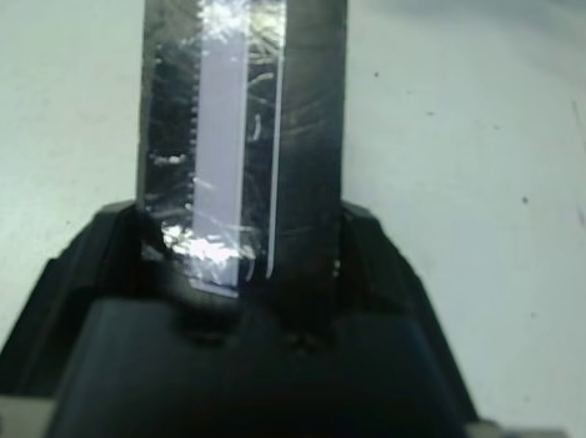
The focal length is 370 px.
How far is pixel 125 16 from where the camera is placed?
0.151 metres

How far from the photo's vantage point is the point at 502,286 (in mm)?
166

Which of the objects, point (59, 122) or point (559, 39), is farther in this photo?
point (559, 39)

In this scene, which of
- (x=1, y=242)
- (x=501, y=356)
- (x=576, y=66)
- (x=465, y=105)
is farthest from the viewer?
(x=576, y=66)

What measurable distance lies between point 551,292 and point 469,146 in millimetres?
73

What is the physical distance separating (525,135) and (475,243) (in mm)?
76

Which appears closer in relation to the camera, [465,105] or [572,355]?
[572,355]

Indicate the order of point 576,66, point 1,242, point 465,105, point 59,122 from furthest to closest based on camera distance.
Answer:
point 576,66 > point 465,105 > point 59,122 > point 1,242

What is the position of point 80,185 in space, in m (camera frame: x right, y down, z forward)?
(-0.072, -0.012, 0.117)

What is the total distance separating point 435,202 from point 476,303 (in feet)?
0.144

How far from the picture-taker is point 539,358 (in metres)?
0.159

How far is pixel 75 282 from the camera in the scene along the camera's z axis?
0.069 meters

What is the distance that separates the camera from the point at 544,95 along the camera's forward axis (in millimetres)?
227

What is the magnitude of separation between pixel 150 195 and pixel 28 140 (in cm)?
6.3

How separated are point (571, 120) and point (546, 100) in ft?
0.057

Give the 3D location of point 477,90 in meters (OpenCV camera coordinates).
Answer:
(0.092, -0.065, 0.209)

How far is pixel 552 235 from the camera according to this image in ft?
0.618

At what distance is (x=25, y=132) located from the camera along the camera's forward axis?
0.117 meters

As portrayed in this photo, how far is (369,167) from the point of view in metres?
0.165

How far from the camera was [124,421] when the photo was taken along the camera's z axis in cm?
4.0

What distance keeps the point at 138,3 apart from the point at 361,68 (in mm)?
105

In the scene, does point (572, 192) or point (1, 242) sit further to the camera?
point (572, 192)

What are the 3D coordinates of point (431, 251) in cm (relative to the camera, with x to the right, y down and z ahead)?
(5.5, 1.3, 16.0)
